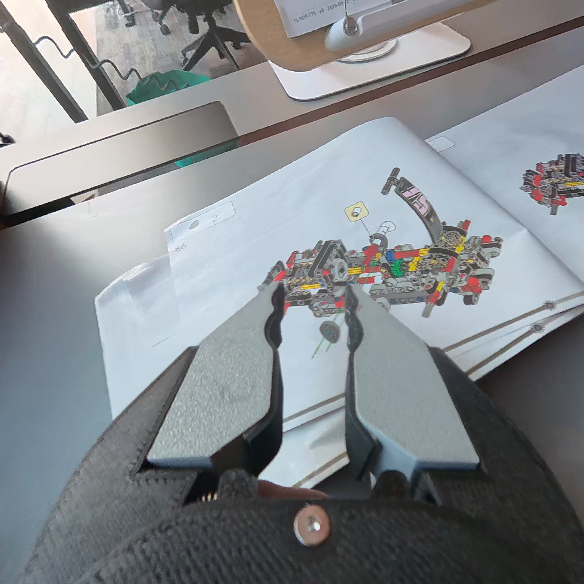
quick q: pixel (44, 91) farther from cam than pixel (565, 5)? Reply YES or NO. YES.
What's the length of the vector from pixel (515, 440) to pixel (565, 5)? Approximately 585 mm.
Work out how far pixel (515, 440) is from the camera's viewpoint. Approximately 61 mm.
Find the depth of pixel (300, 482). Approximately 133 mm.
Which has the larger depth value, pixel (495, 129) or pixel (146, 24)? Pixel (146, 24).
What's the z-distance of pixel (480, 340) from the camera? Approximately 148 mm.
